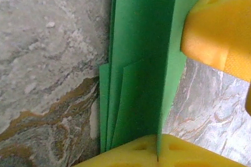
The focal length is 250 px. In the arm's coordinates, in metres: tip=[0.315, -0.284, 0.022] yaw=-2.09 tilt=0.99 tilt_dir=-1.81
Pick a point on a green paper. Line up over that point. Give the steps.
Green paper: at (144, 0)
Going straight down, the gripper lands at: (140, 142)
Offset right in the picture ≈ -0.005 m
Offset up in the picture ≈ 0.055 m
Picture right, in the arm's axes = (cos(yaw), sin(yaw)) = (cos(-2.09), sin(-2.09)) = (-0.496, -0.868)
Picture up, in the arm's axes = (-sin(yaw), cos(yaw)) = (0.868, -0.496)
Move = offset right × picture right + offset up × picture up = -0.005 × (-0.496, -0.868) + 0.055 × (0.868, -0.496) = (0.050, -0.023) m
New position = tip + move = (0.315, -0.284) + (0.050, -0.023) = (0.365, -0.307) m
Distance to move = √(0.050² + (-0.023)²) = 0.055 m
Lined up to begin with (within 0.02 m)? 0.055 ≥ 0.02, so no
